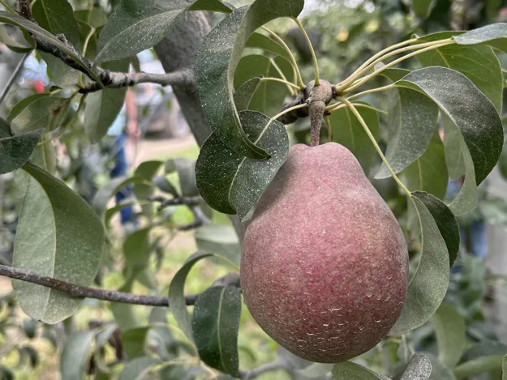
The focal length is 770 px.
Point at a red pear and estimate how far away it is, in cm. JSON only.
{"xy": [324, 258], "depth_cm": 30.8}
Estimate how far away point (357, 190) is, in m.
0.33
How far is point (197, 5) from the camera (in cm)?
33.8
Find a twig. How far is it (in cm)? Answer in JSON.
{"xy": [175, 201], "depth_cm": 52.3}
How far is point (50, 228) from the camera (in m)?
0.39
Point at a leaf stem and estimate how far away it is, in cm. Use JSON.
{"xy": [394, 63], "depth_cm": 36.2}
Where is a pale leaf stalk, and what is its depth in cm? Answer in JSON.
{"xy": [384, 57], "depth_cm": 35.9}
